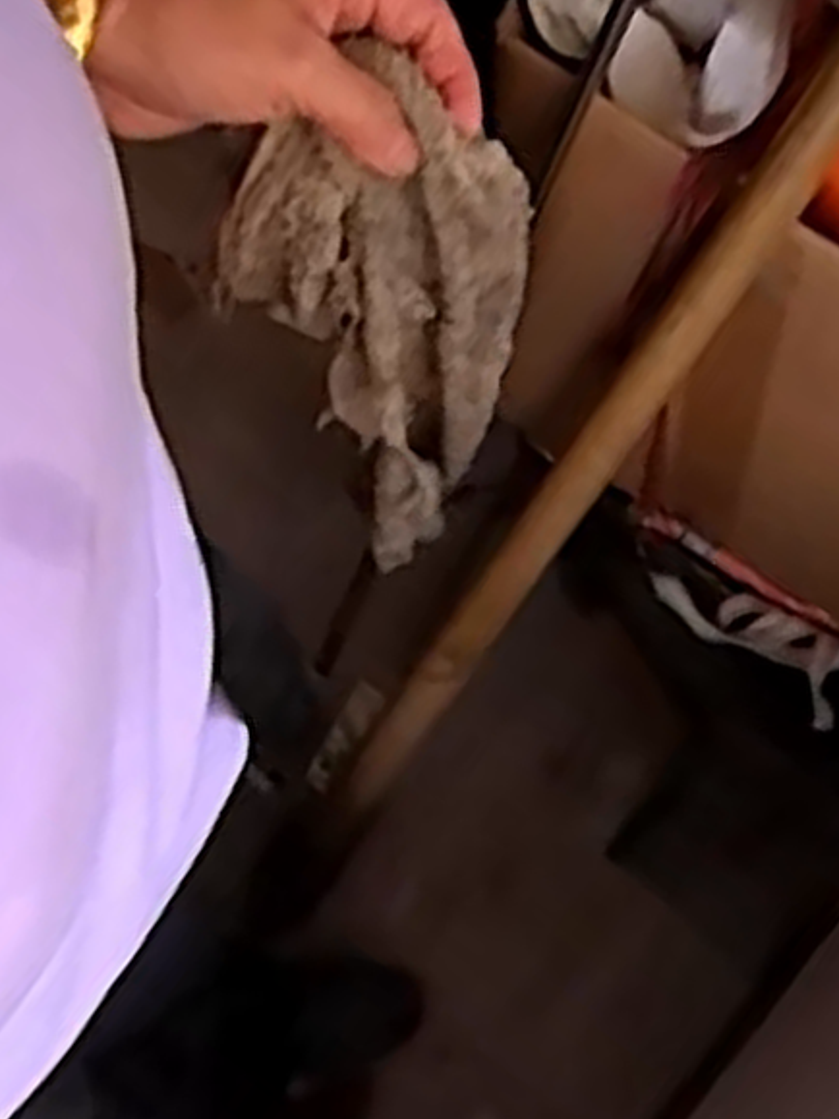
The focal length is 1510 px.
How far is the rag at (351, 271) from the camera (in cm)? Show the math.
Edges: (382, 41), (382, 573)
Physical size ≈ 23.4 cm
Size in pixels = 573 − 41 = 532 px
Distance from the camera = focal length × physical size ÷ size in pixels = 1510 × 23.4 ÷ 532 = 66.4 cm
